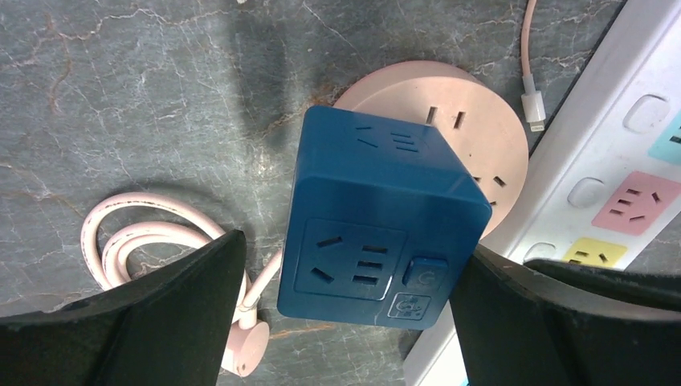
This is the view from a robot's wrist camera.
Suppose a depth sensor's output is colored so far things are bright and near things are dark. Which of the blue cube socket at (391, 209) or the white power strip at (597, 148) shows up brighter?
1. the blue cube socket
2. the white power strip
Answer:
2
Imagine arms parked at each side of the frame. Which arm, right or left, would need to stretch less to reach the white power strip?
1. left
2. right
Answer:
2
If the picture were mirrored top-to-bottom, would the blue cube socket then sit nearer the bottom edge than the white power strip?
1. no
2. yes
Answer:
1
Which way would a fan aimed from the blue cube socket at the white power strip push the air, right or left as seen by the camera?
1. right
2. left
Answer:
1
